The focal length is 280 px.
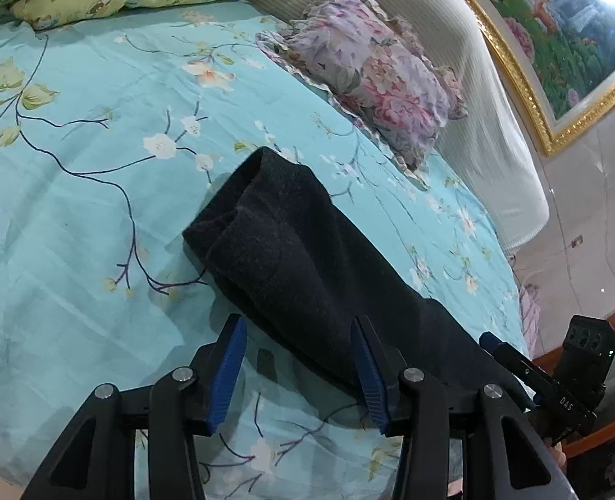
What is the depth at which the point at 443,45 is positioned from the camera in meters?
0.44

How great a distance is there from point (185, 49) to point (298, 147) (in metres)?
0.19

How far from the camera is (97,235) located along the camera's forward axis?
0.388 feet

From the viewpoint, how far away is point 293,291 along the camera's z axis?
6.02 inches

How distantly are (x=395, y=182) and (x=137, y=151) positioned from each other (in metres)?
0.43

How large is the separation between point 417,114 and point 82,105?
564mm

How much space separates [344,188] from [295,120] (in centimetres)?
10.9

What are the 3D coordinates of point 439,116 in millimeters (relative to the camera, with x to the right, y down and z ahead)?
(296, -297, 521)

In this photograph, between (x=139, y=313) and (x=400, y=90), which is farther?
(x=400, y=90)

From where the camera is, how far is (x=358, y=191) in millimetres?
357

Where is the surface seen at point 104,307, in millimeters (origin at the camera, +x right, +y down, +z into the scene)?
(-99, 28, 107)

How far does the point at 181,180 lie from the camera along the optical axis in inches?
6.93

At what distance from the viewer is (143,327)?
11.9 centimetres

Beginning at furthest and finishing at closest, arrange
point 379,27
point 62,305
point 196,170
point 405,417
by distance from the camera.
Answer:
point 379,27, point 196,170, point 62,305, point 405,417

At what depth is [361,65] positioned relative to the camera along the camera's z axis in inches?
16.75

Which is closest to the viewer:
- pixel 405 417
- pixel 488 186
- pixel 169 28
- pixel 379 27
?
pixel 405 417

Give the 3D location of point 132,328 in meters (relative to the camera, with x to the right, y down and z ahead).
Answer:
(-0.086, 0.039, 0.114)

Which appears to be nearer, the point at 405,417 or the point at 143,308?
the point at 405,417

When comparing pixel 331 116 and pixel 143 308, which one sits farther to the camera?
pixel 331 116

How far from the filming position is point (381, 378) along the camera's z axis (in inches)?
3.08

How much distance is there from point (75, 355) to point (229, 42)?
1.412 feet

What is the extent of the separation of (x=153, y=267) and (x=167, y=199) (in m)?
0.05

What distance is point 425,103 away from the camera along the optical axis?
0.49m
